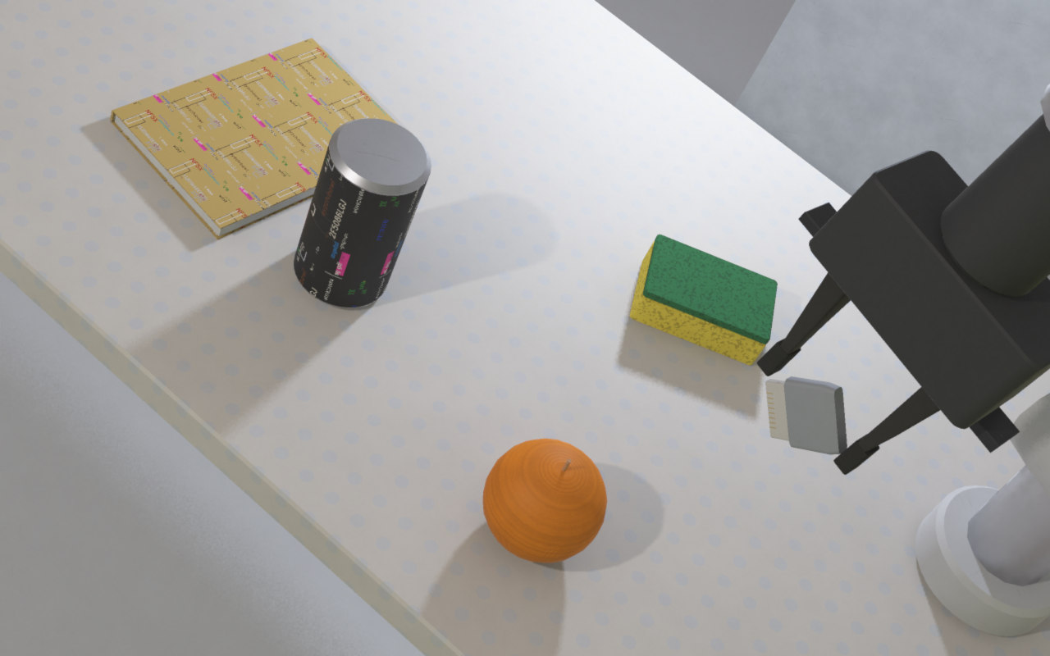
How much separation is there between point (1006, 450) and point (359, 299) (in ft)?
1.66

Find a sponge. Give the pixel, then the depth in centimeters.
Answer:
(705, 299), 106.1 centimeters

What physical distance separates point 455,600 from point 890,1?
57.51 inches

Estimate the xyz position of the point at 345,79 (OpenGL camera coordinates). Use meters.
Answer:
(-0.137, 0.190, -1.116)

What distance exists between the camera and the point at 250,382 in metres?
0.93

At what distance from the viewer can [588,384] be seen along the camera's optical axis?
101.9 centimetres

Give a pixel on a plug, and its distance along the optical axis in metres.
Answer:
(807,414), 0.690 metres

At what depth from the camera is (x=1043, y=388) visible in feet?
3.84

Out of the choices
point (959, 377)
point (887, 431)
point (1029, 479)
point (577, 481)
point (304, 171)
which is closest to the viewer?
point (959, 377)

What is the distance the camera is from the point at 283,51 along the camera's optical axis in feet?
3.65

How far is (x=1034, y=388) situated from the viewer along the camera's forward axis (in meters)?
1.17

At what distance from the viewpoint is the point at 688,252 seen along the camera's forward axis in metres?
1.09

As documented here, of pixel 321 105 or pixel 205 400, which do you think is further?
pixel 321 105

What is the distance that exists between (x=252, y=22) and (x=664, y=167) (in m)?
0.35

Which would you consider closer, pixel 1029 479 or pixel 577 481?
pixel 577 481

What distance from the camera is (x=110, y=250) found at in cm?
96.0

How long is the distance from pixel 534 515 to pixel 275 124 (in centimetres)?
37.5

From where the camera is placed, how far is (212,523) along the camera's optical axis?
1760mm

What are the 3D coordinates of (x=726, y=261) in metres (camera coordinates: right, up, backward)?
(0.150, 0.050, -1.094)
